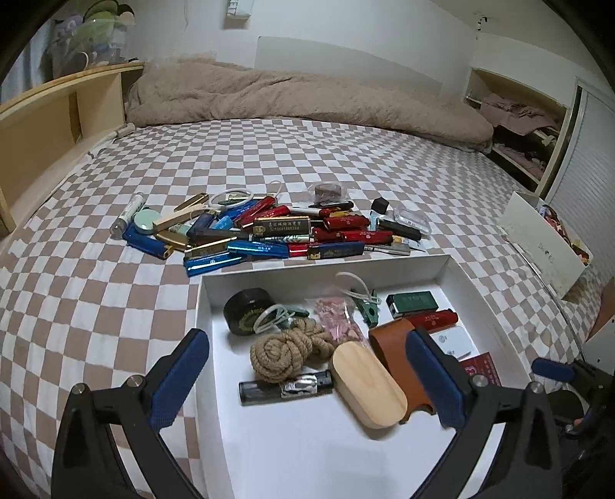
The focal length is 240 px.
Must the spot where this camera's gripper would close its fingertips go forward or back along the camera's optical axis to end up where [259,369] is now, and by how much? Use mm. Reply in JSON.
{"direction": "forward", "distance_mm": 33}

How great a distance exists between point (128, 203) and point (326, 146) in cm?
54.3

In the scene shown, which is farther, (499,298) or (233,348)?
(499,298)

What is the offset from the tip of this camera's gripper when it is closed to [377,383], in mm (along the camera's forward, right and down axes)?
(42, 61, 65)

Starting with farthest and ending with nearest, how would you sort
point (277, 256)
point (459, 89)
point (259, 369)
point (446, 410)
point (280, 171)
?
point (459, 89) > point (280, 171) > point (277, 256) > point (259, 369) > point (446, 410)

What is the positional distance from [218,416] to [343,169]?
1.805 ft

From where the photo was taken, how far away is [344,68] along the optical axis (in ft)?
3.056

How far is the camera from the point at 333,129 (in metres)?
0.802

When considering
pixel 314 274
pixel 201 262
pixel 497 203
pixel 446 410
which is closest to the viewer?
pixel 446 410

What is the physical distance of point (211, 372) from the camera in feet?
0.590

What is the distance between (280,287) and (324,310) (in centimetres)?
5.1

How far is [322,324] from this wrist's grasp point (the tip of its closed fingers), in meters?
0.096

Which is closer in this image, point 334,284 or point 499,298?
point 334,284

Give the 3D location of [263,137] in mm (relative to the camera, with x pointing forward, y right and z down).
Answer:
(648, -127, -389)

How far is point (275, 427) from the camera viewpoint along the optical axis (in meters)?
0.160

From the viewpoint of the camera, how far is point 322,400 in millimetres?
182

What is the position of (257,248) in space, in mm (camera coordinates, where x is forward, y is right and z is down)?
(299, -61, -20)

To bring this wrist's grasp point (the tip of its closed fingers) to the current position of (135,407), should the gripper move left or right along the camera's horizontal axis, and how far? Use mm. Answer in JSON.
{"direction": "left", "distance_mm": 53}

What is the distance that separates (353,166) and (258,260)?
40.1 cm

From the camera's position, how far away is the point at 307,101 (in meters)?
0.820

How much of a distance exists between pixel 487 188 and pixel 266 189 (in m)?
0.826

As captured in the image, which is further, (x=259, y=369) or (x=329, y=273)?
(x=329, y=273)

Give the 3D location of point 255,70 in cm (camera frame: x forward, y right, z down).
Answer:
(76.6, -21.9, -85.2)

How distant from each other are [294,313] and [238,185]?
31.5 cm

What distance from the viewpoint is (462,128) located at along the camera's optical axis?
0.910 m

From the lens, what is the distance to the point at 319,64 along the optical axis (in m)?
0.898

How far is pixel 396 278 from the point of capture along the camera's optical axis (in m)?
0.279
